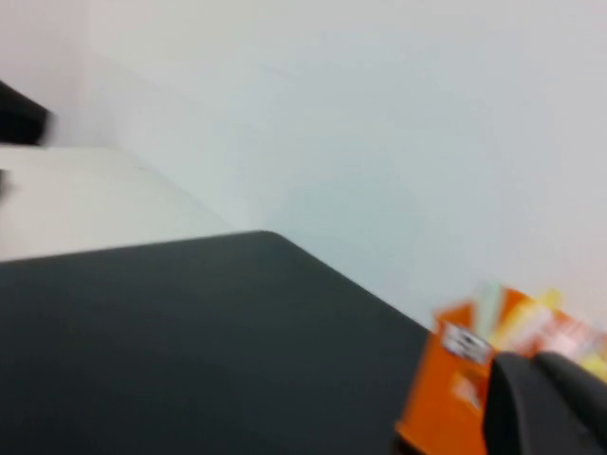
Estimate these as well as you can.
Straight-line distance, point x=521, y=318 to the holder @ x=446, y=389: 3.4 in.
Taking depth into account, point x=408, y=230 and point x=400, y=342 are 6.0 in apart.
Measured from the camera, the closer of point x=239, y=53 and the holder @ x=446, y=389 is the holder @ x=446, y=389.
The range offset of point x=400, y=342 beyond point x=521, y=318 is 7.5 in.
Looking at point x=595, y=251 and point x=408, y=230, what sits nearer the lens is point x=595, y=251.
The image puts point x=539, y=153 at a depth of 24.3 in.
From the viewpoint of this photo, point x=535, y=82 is 24.0 in away.
